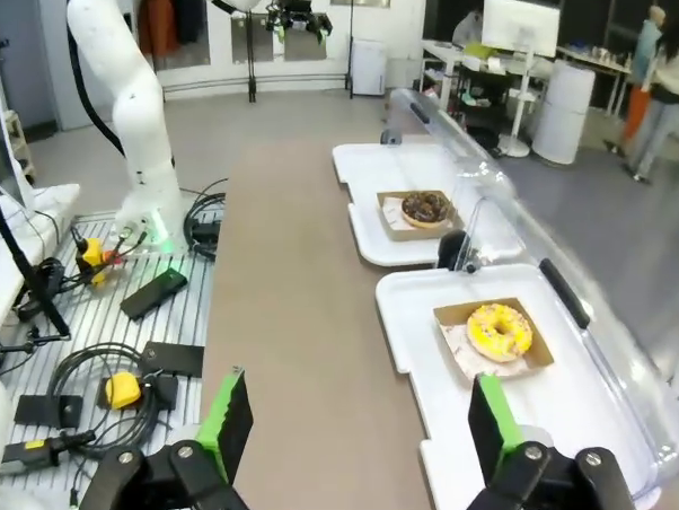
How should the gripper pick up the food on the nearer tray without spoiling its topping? Grip the box gently and keep it level.
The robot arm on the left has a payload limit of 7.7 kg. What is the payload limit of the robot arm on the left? Its payload limit is 7.7 kg.
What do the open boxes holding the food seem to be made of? Brown cardboard or paperboard.
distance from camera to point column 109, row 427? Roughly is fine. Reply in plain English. In this image, the depth of point column 109, row 427 is roughly 0.6 meters.
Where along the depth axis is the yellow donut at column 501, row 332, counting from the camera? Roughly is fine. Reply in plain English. The distance from the camera to the yellow donut at column 501, row 332 comes out to 0.5 meters.
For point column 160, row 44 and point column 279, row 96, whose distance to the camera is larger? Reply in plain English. As for point column 160, row 44 and point column 279, row 96, the farther away is point column 279, row 96.
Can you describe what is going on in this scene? Two donuts sit in open boxes on white trays, on the right side of a brown surface. A white robot arm stands on a ribbed metal base among cables on the left, and green-and-black gripper fingers show at the bottom. Behind them is a room with desks, a monitor and a few people.
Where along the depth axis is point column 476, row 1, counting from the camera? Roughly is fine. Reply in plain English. The distance from the camera to point column 476, row 1 is 3.6 meters.
